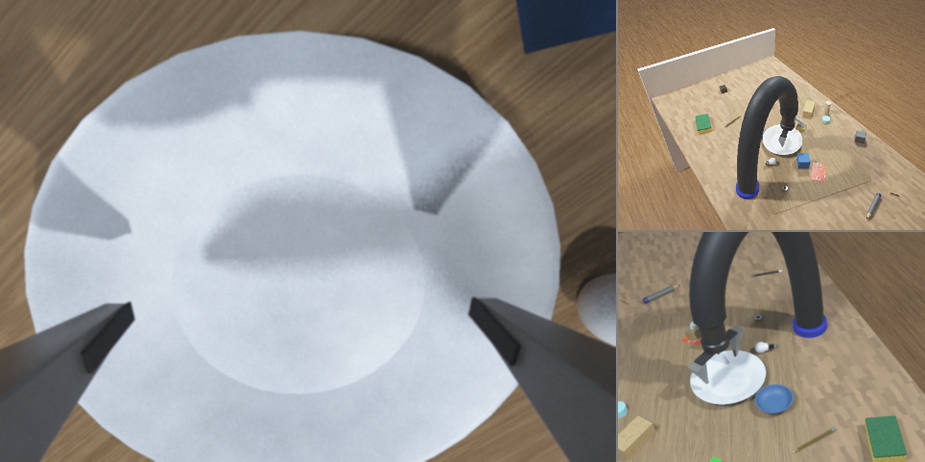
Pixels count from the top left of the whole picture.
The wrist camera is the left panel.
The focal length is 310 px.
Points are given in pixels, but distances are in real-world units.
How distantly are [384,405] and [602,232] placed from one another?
0.374ft

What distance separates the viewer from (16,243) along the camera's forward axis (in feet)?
0.381

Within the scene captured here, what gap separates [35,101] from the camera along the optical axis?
0.100m

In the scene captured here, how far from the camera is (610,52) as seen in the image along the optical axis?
10.1 centimetres

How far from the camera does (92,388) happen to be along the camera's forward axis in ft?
0.381

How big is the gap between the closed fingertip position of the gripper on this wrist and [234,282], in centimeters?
4.1

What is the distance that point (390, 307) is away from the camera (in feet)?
0.418

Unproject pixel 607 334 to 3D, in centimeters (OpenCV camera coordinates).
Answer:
(11.1, 3.8, 11.6)

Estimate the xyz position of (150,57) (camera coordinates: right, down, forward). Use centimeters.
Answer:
(-4.9, -5.4, 9.6)

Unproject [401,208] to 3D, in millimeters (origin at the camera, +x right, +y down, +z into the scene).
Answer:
(34, -8, 111)

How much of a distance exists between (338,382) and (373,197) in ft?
0.284

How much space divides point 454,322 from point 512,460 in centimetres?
11.3

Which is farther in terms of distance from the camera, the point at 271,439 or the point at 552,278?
the point at 271,439

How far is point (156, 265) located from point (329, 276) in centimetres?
6.4

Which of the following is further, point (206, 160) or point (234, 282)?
point (234, 282)

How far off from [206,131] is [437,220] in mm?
82

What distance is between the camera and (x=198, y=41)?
0.313 feet

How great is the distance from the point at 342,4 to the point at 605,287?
0.137 m

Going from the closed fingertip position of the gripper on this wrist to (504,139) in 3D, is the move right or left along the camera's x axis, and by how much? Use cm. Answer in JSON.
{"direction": "right", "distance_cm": 5.7}

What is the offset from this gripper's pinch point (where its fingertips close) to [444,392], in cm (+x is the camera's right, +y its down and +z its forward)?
(5.9, 4.5, 4.0)

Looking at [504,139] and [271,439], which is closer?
[504,139]

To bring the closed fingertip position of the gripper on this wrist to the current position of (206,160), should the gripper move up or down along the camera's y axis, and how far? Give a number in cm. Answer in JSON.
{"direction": "up", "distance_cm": 4.5}

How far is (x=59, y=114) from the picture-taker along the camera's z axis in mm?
101

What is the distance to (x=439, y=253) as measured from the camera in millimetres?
117

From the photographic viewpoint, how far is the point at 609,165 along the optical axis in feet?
0.374
